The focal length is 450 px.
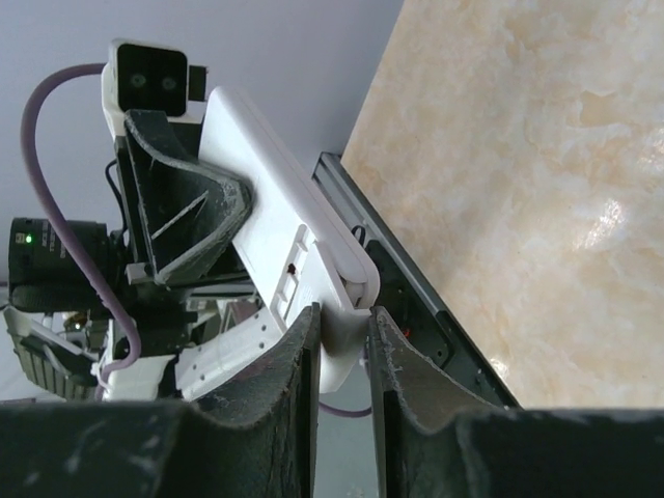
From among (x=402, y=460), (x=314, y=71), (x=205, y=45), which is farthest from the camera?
(x=314, y=71)

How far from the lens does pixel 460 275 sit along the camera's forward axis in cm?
47.6

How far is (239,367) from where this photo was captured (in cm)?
50.3

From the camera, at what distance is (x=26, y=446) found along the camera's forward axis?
0.109 feet

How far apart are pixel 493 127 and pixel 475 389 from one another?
267 mm

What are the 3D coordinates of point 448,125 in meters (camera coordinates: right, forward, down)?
(0.131, 0.495, -0.139)

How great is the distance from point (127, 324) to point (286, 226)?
208 mm

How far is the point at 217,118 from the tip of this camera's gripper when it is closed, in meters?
0.113

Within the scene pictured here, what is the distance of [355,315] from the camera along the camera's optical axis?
0.462 ft

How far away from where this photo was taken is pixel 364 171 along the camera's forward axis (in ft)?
2.093

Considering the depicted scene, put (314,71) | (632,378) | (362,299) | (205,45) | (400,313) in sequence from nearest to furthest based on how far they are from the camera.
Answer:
(362,299) → (632,378) → (400,313) → (205,45) → (314,71)

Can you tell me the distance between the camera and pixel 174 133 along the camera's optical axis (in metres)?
0.268

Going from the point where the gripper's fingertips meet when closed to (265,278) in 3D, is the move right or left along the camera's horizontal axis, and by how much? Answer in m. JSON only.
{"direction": "left", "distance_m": 0.032}

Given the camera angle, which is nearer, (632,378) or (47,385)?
(632,378)

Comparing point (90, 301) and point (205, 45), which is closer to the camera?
point (90, 301)

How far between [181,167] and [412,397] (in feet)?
0.575

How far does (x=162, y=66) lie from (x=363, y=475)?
0.560m

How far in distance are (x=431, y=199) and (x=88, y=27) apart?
1.416 feet

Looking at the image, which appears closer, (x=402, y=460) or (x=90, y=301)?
(x=402, y=460)

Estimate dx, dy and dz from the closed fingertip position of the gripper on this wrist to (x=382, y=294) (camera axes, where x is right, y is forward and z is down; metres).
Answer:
(0.056, 0.393, 0.033)

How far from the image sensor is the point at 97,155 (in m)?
0.613

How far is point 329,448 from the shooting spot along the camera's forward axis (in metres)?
0.696

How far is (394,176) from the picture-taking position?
577mm

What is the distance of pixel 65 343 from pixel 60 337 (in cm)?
2.6

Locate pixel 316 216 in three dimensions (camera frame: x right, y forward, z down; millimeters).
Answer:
(-5, 157, -11)

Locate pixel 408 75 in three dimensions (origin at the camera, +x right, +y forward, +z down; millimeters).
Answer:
(97, 559, -218)

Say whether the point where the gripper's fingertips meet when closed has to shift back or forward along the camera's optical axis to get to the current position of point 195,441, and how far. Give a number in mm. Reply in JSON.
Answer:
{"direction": "back", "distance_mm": 108}
